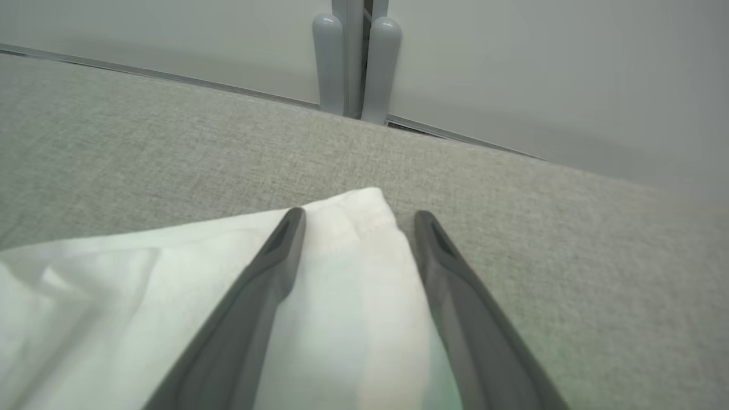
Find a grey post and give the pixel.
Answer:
[353,57]

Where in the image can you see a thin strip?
[171,77]

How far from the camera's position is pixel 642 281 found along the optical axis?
0.11 m

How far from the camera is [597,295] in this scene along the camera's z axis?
10.4cm

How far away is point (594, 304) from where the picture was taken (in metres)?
0.10

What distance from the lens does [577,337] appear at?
0.315 ft

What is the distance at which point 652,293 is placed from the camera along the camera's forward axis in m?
0.11

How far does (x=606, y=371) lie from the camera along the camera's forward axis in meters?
0.09
